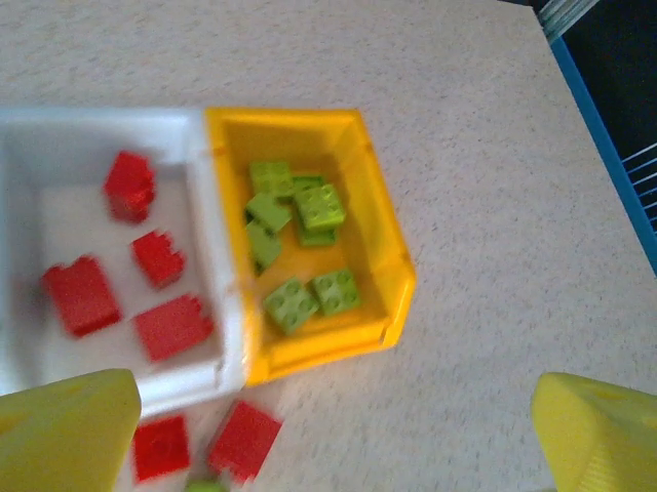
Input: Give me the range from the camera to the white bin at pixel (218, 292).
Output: 233 mm
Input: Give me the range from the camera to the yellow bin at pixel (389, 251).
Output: 285 mm
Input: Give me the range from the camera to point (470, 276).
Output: 393 mm
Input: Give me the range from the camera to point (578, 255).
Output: 459 mm
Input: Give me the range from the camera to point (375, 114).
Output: 421 mm
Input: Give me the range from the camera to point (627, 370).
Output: 425 mm
